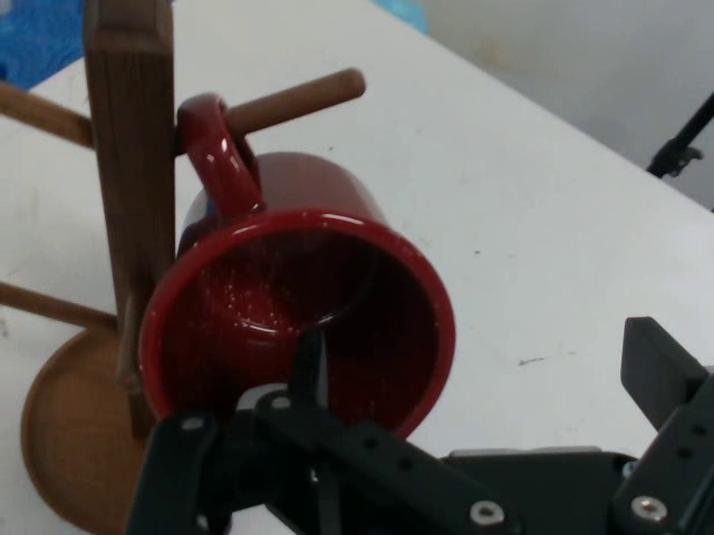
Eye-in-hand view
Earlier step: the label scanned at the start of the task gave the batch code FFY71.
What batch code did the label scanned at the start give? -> The label gave the batch code FFY71.
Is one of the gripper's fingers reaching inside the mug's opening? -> Yes, it is.
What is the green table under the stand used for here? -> The table is white, not green; it holds the stand.
Which has the larger depth value, the spot at (287, 173) or the brown wooden mug tree at (128, 144)? -> spot at (287, 173)
The red mug at (335, 268): less than 51 cm from camera? -> yep
For the log: distance between the spot at (287, 173) and the red mug at (335, 268), in centimeters? Just the number. -> 6.8
Give me the depth of the spot at (61, 485). In centimeters, please. Just the number. -> 38.4
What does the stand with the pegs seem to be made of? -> It seems to be made of wood.
